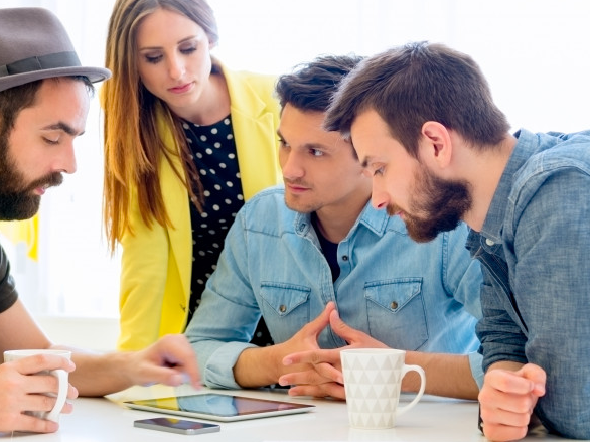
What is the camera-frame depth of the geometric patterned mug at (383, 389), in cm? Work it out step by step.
Edge pixels: (343, 383), (426, 383)
True size parallel to the image plane ≈ 12.0 cm
Apparent size = 426 - 343 = 83 px
Focal length ≈ 1000 px
Distance = focal length * true size / apparent size = 1000 * 12.0 / 83 = 144.6 cm
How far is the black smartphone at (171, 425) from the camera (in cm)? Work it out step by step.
Edge pixels: (135, 420), (218, 431)
True size parallel to the image plane ≈ 12.1 cm
Apparent size = sqrt((218 - 135)^2 + (431 - 420)^2) = 84 px
Distance = focal length * true size / apparent size = 1000 * 12.1 / 84 = 144.0 cm
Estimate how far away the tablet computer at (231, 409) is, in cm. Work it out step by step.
Edge pixels: (128, 407), (314, 407)
True size parallel to the image plane ≈ 30.3 cm
Apparent size = 314 - 128 = 186 px
Distance = focal length * true size / apparent size = 1000 * 30.3 / 186 = 162.9 cm
